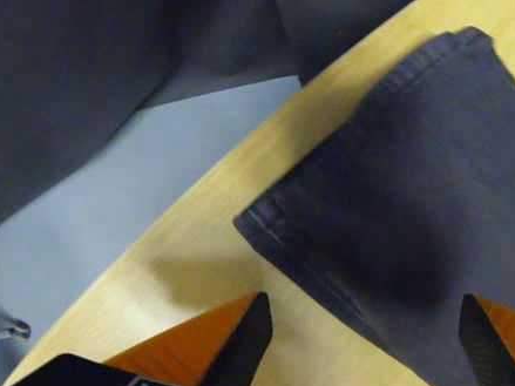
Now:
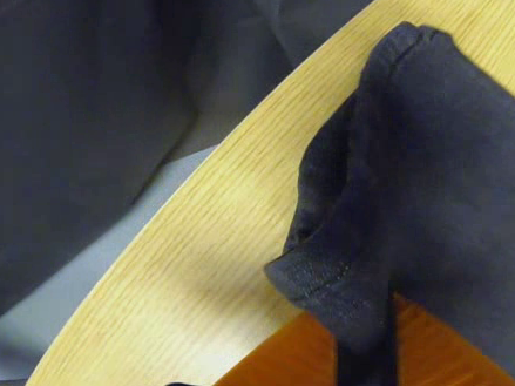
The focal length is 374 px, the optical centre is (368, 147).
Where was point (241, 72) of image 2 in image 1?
[231, 30]
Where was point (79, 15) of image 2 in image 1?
out of view
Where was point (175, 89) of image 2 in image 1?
[166, 40]
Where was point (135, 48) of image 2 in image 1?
out of view
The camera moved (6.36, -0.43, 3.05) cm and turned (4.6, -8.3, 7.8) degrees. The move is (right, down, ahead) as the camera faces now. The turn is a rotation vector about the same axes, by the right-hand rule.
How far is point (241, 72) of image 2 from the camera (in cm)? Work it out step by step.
Same point in image 1: (231, 30)
Lens distortion: too large to triangulate
Depth by eye ~ 82.1 cm
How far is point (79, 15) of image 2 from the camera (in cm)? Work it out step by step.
Same point in image 1: out of view, so can't triangulate
Depth by eye ~ 36.8 cm
